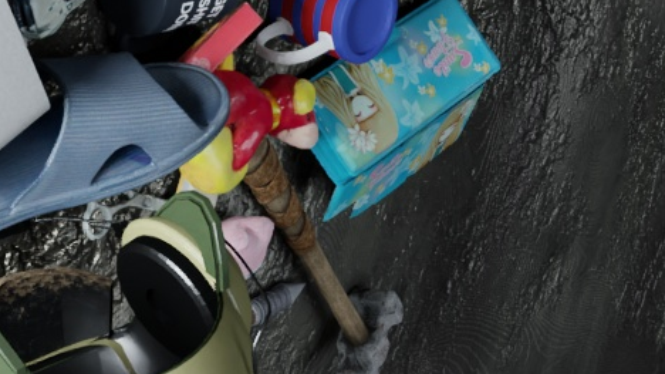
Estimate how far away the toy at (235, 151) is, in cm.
101.6
